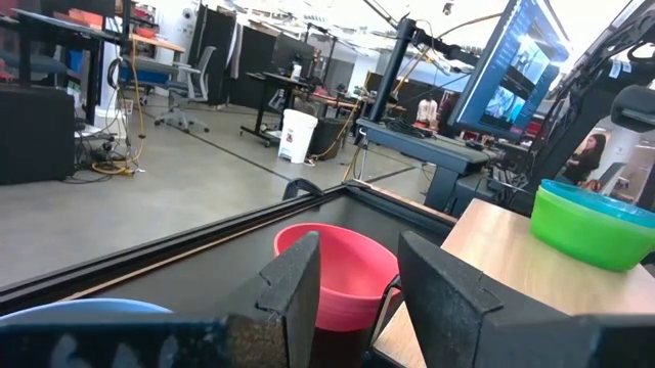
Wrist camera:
The axial distance from the jaws to the green bowl at (604, 240) is 19.3 centimeters.
To grasp the green bowl at (604, 240), the jaws have to slide right.
